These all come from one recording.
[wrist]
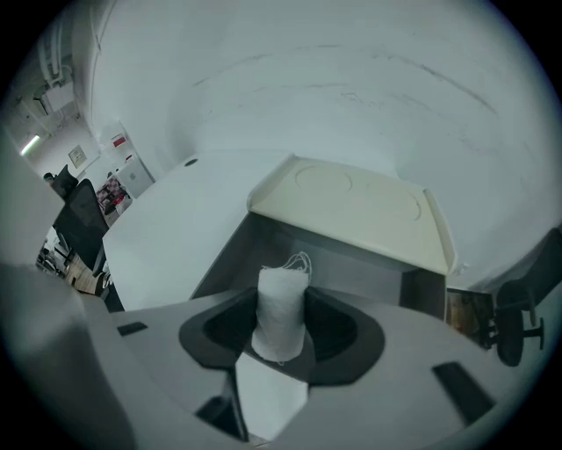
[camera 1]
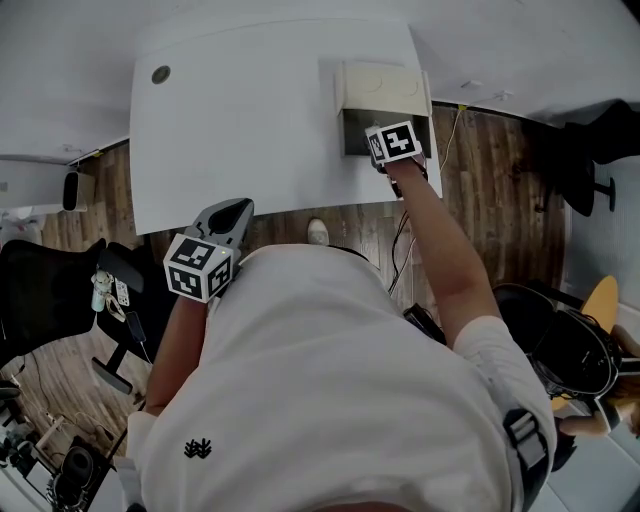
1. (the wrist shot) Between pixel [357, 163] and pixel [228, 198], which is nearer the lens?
Pixel [228, 198] is closest.
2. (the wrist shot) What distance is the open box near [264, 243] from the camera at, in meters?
Its depth is about 0.184 metres.
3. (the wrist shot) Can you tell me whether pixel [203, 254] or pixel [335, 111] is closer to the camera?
Pixel [203, 254] is the nearer one.
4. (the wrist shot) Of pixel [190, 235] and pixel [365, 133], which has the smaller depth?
Pixel [190, 235] is in front.
